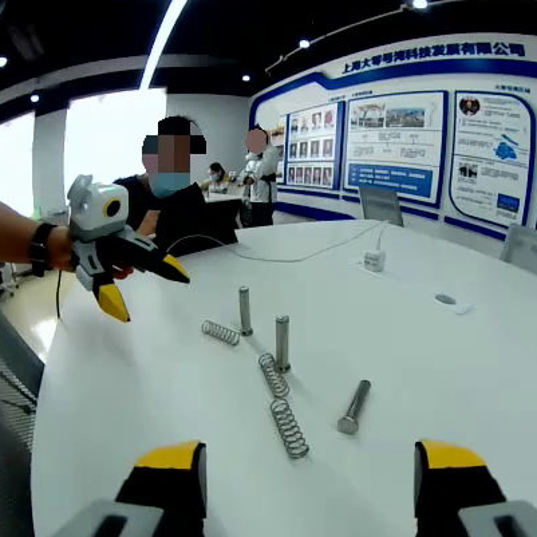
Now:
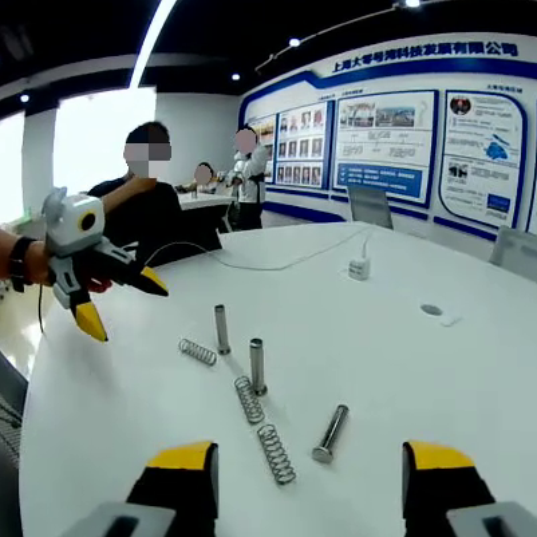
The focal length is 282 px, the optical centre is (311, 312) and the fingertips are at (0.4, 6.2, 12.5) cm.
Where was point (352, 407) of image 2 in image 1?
[373, 383]
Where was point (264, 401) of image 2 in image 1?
[288, 376]
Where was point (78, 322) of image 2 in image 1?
[100, 303]
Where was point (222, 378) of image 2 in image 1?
[245, 356]
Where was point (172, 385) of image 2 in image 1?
[193, 364]
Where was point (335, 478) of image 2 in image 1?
[354, 451]
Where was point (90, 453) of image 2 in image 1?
[107, 430]
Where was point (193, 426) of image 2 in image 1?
[212, 405]
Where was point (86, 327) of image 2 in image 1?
[108, 308]
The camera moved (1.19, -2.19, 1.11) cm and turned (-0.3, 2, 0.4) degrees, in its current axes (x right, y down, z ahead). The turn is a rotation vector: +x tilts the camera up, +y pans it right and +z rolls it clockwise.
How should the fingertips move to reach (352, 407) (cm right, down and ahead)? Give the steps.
In image 1: (373, 383)
Lens distortion: too large to triangulate
Estimated depth ≈ 25.1 cm
Right of the camera ≈ 3.8 cm
Down from the camera ≈ 8.9 cm
From the fingertips = (right, down, depth) - fingertips = (3.8, 8.9, 25.1) - (0.4, 6.2, 12.5) = (3.4, 2.7, 12.6) cm
Between the fingers? no
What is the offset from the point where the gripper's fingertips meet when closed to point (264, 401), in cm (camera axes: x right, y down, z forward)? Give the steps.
In image 1: (288, 376)
Lens distortion: too large to triangulate
Estimated depth ≈ 25.3 cm
Right of the camera ≈ -4.4 cm
Down from the camera ≈ 8.3 cm
From the fingertips = (right, down, depth) - fingertips = (-4.4, 8.3, 25.3) - (0.4, 6.2, 12.5) = (-4.8, 2.1, 12.8) cm
Between the fingers? no
